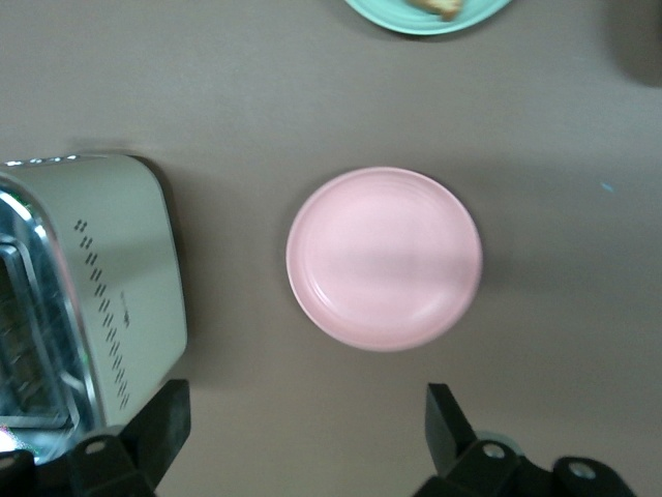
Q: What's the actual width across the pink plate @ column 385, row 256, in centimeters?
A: Maybe 20.4 cm.
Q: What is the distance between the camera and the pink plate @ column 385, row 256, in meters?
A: The pink plate @ column 385, row 256 sits about 0.431 m away.
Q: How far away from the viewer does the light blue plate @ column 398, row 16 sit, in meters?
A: 0.358 m or so.
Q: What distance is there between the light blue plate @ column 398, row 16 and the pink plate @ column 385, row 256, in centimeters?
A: About 22.9 cm apart.
